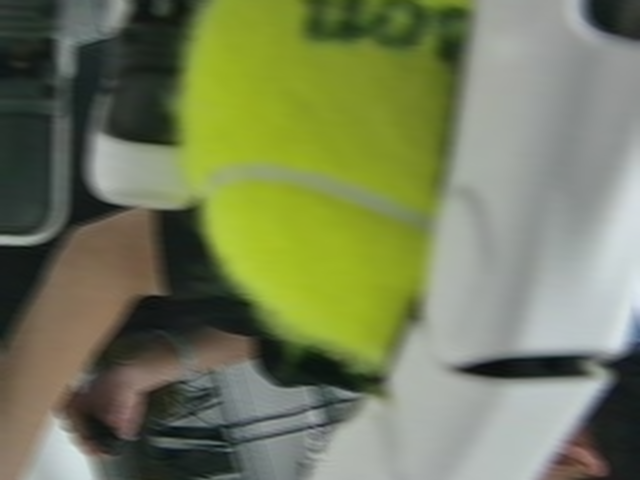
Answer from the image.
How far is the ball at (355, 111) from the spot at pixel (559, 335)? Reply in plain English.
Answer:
Measured in 3D, the distance from the ball at (355, 111) to the spot at pixel (559, 335) is 2.9 centimetres.
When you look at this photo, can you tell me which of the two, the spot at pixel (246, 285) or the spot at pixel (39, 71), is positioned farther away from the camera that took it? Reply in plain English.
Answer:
Looking at the spot at pixel (246, 285) and the spot at pixel (39, 71), the one further back is the spot at pixel (39, 71).
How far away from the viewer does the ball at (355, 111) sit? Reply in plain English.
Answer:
The camera is separated from the ball at (355, 111) by 10.5 centimetres.
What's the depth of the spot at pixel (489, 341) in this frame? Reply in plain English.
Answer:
The spot at pixel (489, 341) is at a depth of 9.6 centimetres.
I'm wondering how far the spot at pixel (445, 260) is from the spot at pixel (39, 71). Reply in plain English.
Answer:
The real-world distance between the spot at pixel (39, 71) and the spot at pixel (445, 260) is approximately 10.6 centimetres.
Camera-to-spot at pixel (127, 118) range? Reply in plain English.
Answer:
Seen from the camera, the spot at pixel (127, 118) lies at a depth of 17.7 centimetres.
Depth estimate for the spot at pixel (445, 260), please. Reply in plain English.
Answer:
By my estimate, the spot at pixel (445, 260) is 9.6 centimetres from the camera.
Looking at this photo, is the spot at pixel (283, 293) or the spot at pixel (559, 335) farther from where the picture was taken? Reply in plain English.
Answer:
Comparing the spot at pixel (559, 335) and the spot at pixel (283, 293), the more distant object is the spot at pixel (283, 293).
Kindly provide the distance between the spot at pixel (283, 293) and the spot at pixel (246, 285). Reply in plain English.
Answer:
The segment joining the spot at pixel (283, 293) and the spot at pixel (246, 285) has a length of 0.5 centimetres.
